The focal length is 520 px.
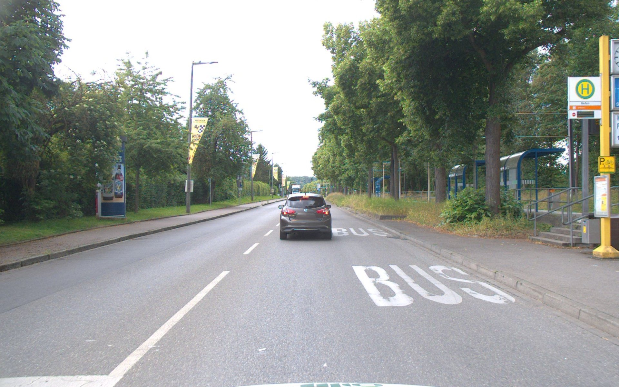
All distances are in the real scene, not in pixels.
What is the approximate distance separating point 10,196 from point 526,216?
2092cm

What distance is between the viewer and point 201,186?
56122mm

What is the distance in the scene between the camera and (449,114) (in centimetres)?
2095

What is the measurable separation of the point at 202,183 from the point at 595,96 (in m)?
48.7

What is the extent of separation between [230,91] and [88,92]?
37.6m

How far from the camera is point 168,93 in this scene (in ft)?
108

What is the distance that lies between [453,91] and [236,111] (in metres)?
40.4

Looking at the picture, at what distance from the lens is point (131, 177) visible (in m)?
30.2

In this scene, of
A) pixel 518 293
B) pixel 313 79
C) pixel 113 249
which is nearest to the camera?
pixel 518 293

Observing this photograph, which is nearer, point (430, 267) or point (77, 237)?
point (430, 267)

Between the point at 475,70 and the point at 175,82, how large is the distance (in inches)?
776

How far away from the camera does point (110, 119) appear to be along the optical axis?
2222 cm

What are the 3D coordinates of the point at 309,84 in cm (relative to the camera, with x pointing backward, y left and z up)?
(-3121, 27, 607)

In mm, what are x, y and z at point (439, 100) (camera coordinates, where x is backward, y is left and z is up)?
(-18407, -4407, 3016)

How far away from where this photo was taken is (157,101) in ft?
101

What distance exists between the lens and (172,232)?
22.2 metres

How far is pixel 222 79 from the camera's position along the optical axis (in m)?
59.4

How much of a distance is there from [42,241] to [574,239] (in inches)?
642

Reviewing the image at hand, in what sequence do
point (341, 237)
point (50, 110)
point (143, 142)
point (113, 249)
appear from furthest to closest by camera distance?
point (143, 142)
point (50, 110)
point (341, 237)
point (113, 249)

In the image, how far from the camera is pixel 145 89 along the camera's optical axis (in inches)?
1217

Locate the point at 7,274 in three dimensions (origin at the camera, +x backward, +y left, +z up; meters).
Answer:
(-10.83, 6.39, -1.68)

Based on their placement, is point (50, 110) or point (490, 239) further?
point (50, 110)
